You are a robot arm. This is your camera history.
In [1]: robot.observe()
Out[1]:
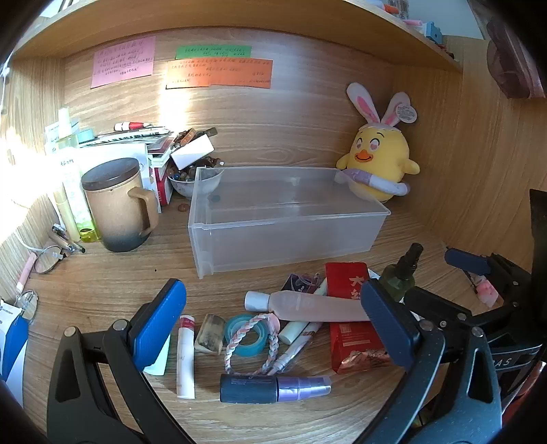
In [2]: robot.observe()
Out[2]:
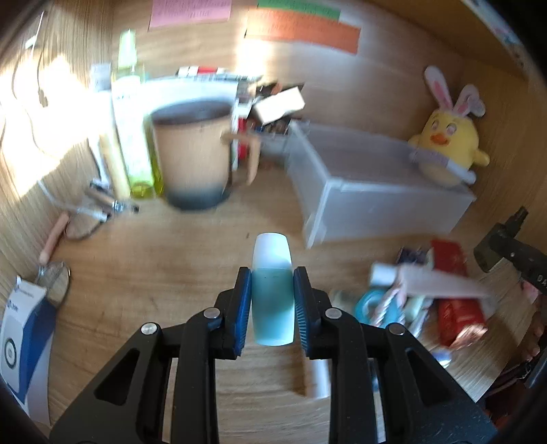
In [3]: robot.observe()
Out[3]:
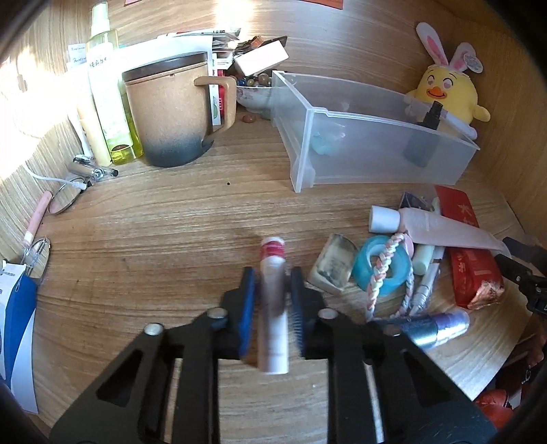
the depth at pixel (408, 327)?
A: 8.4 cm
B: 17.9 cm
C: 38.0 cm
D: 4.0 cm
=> A
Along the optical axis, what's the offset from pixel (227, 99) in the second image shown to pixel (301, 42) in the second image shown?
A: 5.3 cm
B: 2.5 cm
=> A
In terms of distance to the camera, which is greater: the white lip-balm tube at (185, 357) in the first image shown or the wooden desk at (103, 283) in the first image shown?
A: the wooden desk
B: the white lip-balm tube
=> A
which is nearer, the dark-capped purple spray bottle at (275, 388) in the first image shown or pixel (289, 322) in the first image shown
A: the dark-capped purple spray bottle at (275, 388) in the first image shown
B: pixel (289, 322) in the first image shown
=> A
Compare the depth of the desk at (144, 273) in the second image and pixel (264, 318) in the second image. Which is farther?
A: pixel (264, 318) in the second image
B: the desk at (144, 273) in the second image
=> B
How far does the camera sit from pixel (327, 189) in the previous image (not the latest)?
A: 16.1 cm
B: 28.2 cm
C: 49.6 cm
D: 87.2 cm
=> A
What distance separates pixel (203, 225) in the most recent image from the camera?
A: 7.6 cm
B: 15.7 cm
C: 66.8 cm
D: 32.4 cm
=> B
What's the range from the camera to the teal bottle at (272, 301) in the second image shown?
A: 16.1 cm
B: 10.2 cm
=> B
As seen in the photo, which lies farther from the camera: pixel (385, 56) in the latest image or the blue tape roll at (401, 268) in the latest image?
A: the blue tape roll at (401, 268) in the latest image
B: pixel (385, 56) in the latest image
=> B
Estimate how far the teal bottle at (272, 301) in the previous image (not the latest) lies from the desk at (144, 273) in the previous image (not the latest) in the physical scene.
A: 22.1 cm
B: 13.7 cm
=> B
